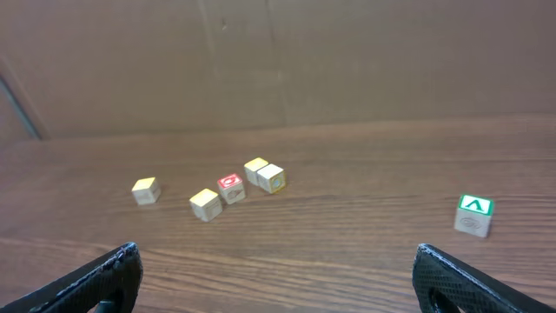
- Which way is the block seen at <475, 208> from the fingertips, left or right, and how far (inches)? Answer in a sentence.
- To line the gripper up with the block seen at <475, 208>, it needs to move 8.2 inches to the right.
- Would the block seen at <475, 208> remain out ahead of the end effector after it moves 3.6 inches forward? Return a boolean.
- true
